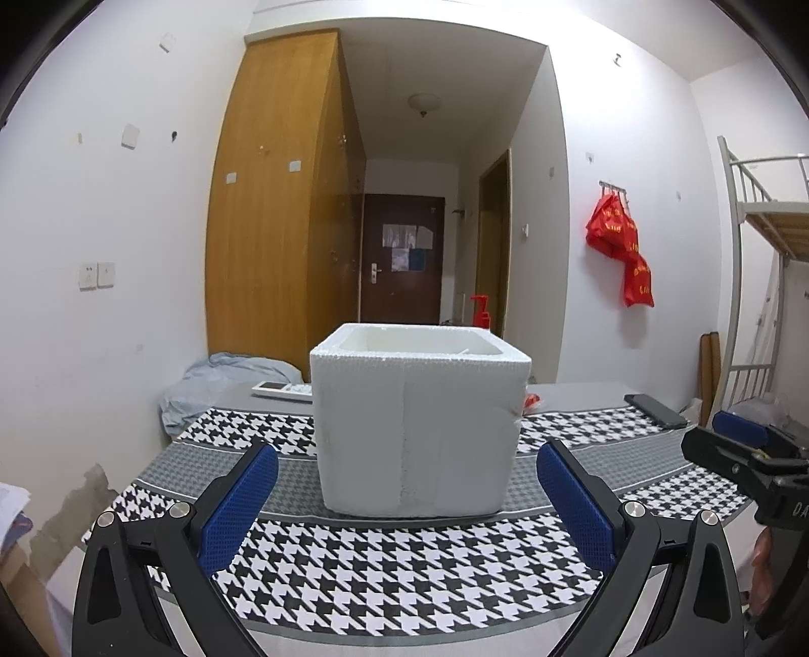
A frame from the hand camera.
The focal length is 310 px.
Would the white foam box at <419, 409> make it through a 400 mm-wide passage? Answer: Yes
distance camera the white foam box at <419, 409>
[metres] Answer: Depth: 0.242 m.
